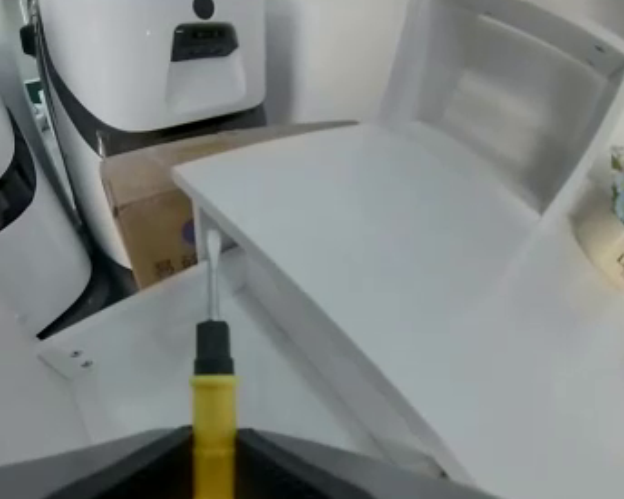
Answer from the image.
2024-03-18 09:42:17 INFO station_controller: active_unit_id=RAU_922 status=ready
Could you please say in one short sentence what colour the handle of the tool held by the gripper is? The handle is yellow and black.
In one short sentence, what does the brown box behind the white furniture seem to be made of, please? It seems to be made of cardboard.
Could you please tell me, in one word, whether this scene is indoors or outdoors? Indoors
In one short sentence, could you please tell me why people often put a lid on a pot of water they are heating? A lid keeps the heat in, so the water boils sooner.
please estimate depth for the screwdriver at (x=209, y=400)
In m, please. 0.089 m
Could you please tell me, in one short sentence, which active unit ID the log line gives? The active unit ID is RAU_922.
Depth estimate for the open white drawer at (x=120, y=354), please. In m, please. 0.269 m
